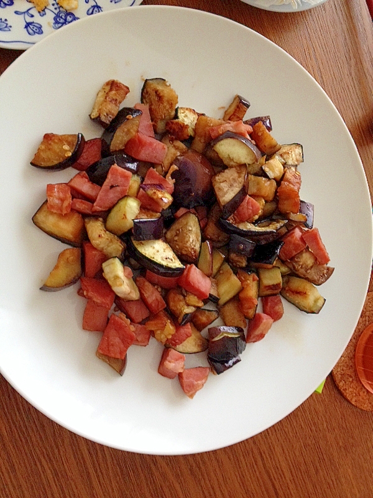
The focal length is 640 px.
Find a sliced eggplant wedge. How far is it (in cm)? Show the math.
Position in the image: (155, 256)
Edge pixels: (128, 242), (183, 271)
Apparent span = sqrt((183 - 128)^2 + (271 - 242)^2) = 62 px
Actual span ≈ 3.5 cm
Depth = focal length * actual span / apparent span = 640 * 3.5 / 62 = 36.1 cm
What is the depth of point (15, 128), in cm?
36.0
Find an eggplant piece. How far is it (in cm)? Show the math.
Position in the image: (257, 230)
Edge pixels: (220, 225), (285, 231)
Apparent span = sqrt((285 - 220)^2 + (231 - 225)^2) = 65 px
Actual span ≈ 4.0 cm
Depth = focal length * actual span / apparent span = 640 * 4.0 / 65 = 39.4 cm
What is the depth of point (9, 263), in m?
0.360
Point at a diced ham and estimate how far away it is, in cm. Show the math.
Position in the image: (112, 188)
Edge pixels: (94, 211), (125, 169)
Apparent span = sqrt((125 - 94)^2 + (211 - 169)^2) = 52 px
Actual span ≈ 2.9 cm
Depth = focal length * actual span / apparent span = 640 * 2.9 / 52 = 35.7 cm
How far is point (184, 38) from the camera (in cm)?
38.6
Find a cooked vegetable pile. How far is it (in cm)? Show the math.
Position in the image: (180, 230)
Edge pixels: (91, 112), (270, 327)
Apparent span = sqrt((270 - 91)^2 + (327 - 112)^2) = 280 px
Actual span ≈ 16.5 cm
Depth = focal length * actual span / apparent span = 640 * 16.5 / 280 = 37.7 cm
